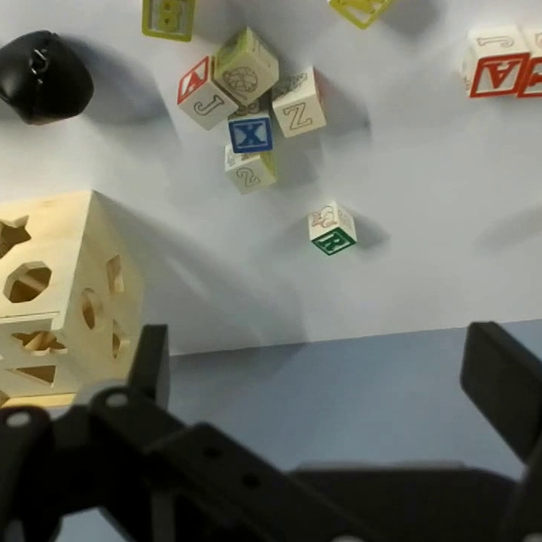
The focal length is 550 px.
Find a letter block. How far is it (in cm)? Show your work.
Pixel: (206, 104)
Edges: (187, 72), (227, 118)
Size in the image = √((227 - 187)² + (118 - 72)²) = 61 px
Actual size ≈ 4.2 cm
Depth = focal length · actual size / size in the image = 550 · 4.2 / 61 = 37.9 cm
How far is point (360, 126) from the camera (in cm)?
41.4
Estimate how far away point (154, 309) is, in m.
0.637
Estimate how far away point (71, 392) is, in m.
0.518
